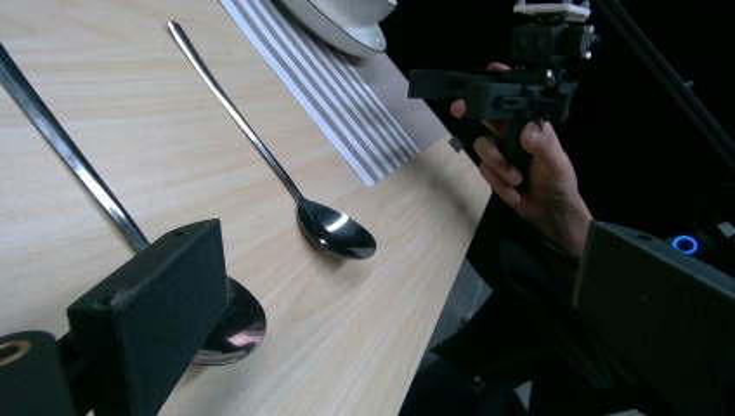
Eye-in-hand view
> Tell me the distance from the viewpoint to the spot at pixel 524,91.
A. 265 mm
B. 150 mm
A
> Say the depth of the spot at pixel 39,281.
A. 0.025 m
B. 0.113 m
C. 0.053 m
B
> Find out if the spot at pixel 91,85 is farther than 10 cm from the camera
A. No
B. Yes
B
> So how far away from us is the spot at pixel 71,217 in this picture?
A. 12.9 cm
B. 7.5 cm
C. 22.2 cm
A
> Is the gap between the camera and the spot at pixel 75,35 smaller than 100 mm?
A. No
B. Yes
A
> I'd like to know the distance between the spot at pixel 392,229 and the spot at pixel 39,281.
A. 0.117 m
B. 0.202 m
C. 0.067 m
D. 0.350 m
B
